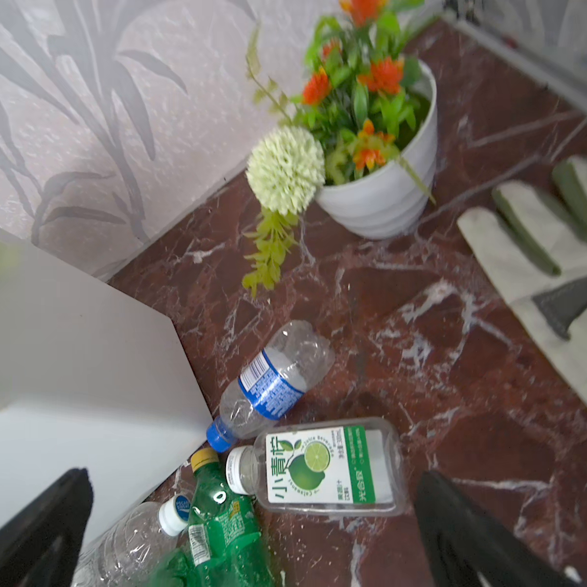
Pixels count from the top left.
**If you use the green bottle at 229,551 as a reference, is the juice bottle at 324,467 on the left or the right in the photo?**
Right

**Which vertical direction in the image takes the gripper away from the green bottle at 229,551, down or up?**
Up

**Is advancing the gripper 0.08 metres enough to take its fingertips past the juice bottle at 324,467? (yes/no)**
No

